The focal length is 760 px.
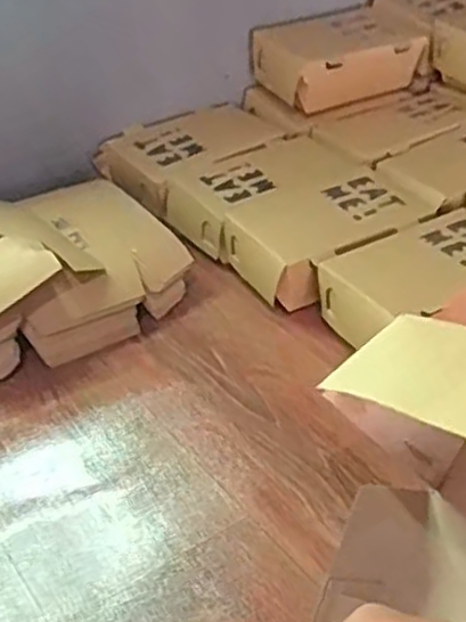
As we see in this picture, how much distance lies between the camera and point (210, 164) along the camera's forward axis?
2.368 ft

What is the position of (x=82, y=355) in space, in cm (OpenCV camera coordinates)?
(-11.3, 3.7, 58.3)

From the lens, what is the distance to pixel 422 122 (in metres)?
0.777

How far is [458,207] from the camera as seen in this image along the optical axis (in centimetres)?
63.4

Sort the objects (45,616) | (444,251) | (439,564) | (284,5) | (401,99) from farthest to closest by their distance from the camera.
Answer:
1. (284,5)
2. (401,99)
3. (444,251)
4. (45,616)
5. (439,564)

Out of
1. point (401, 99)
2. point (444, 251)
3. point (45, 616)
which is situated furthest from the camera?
point (401, 99)

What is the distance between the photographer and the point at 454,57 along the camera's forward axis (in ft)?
2.568

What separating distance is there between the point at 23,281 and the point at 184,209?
202 millimetres

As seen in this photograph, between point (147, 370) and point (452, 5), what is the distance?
21.29 inches

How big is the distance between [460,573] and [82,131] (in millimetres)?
729

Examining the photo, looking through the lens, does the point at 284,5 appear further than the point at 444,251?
Yes

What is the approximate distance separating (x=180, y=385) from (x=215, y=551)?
152 mm

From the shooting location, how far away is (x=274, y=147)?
0.746 m

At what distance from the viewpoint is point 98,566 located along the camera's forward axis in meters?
0.421

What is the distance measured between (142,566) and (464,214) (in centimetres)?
38.2

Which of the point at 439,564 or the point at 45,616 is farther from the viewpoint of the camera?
the point at 45,616

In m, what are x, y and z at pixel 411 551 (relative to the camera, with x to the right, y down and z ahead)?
(0.087, 0.117, 0.351)

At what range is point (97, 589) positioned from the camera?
407 mm

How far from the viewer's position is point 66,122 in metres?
0.920

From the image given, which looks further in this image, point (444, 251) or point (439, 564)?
point (444, 251)

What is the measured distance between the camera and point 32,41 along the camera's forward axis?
0.847 m

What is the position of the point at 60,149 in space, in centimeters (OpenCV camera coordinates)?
(-19.7, -17.6, 94.0)

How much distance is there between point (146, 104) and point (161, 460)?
1.851ft
